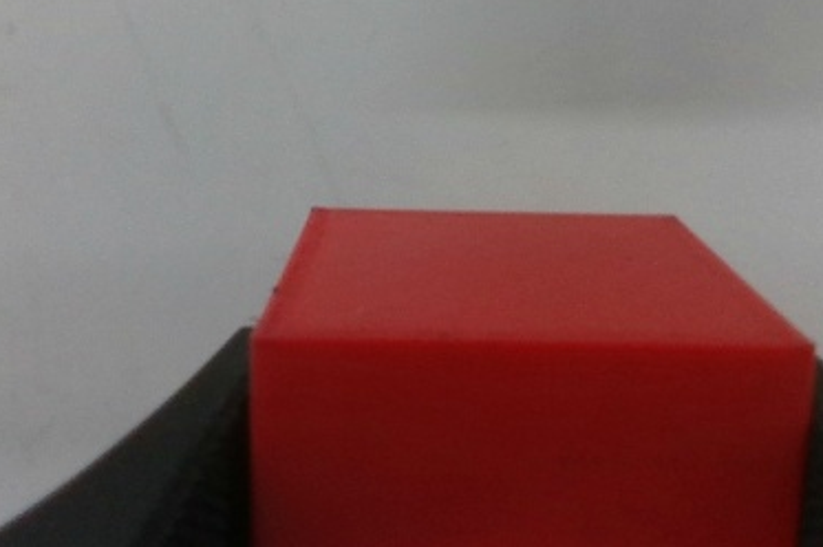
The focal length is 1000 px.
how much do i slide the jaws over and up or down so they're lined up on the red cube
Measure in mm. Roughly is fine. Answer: right 2mm and up 16mm
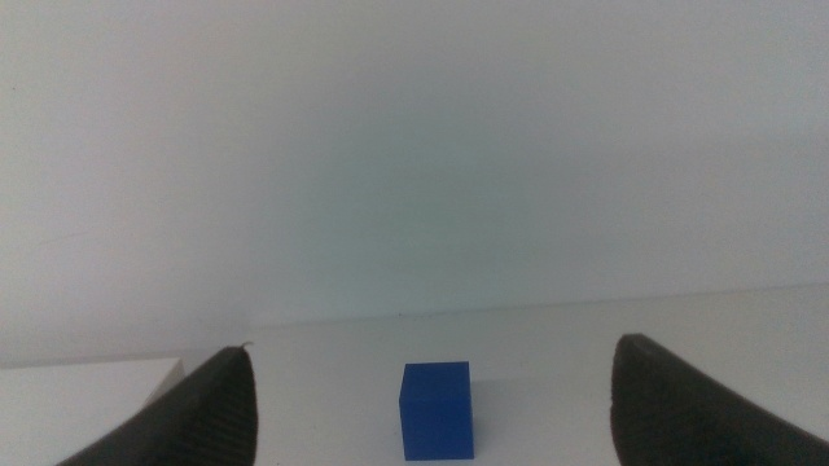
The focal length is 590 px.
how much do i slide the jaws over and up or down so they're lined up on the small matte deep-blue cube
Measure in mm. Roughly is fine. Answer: right 12mm and down 184mm
